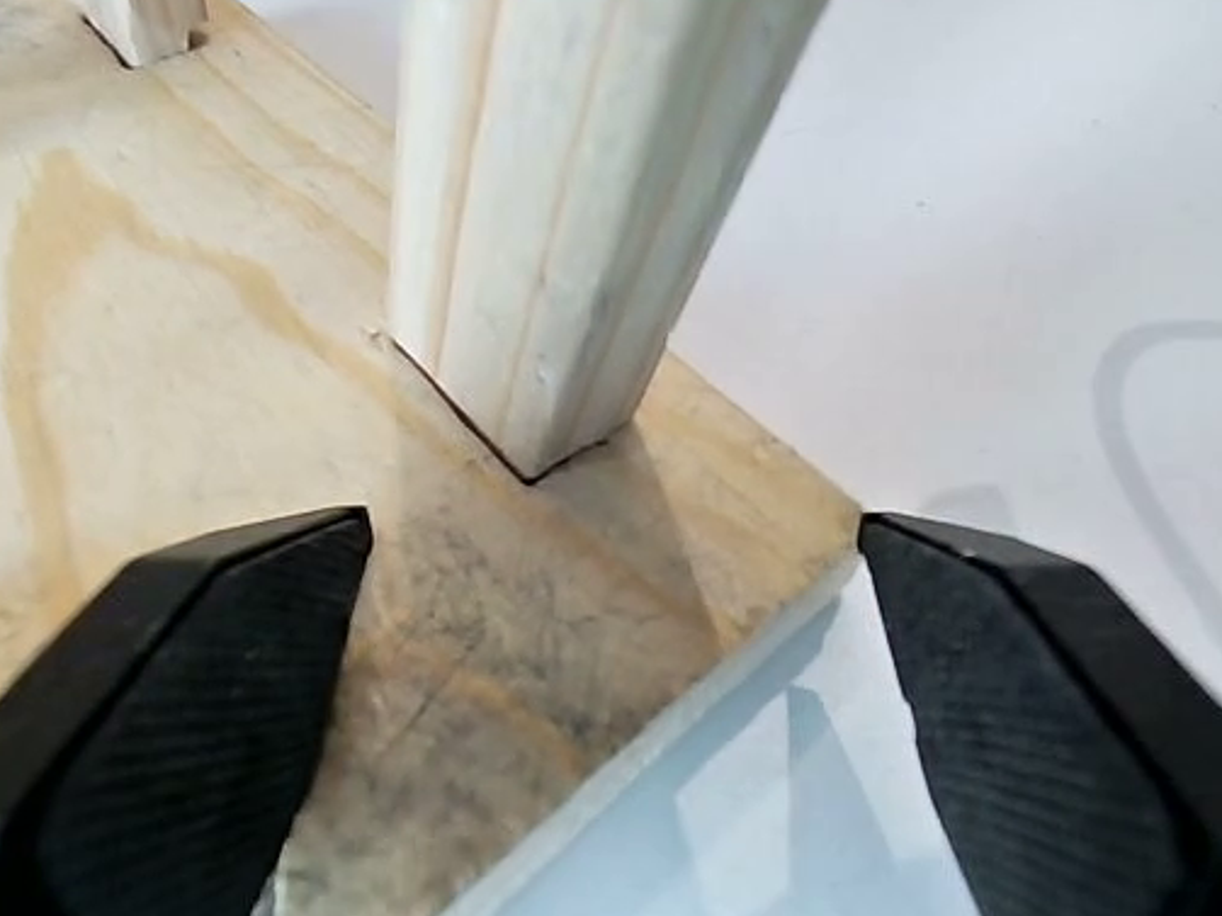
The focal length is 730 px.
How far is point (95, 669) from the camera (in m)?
0.058
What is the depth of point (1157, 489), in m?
0.135
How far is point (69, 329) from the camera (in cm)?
11.9
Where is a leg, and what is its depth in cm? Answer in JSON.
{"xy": [620, 3], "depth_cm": 6.3}
